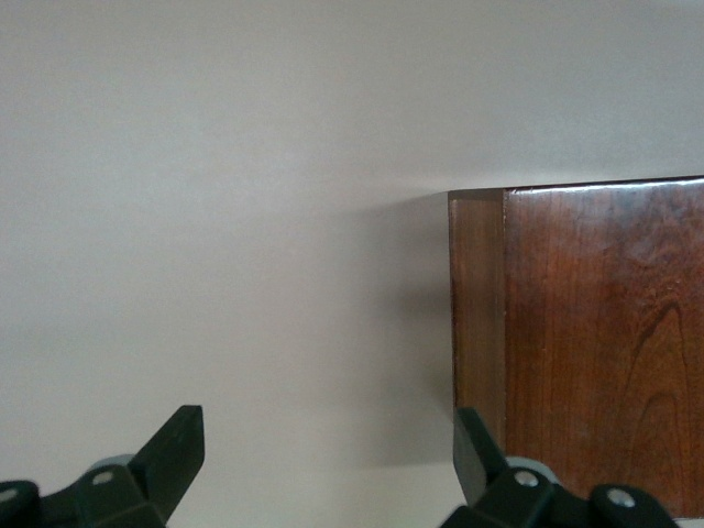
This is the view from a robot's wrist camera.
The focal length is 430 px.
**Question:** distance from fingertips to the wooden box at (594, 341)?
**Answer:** Roughly 332 mm

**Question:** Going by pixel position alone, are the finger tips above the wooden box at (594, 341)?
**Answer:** No

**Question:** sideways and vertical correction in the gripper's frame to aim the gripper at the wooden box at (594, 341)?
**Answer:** 235 mm right / 27 mm down

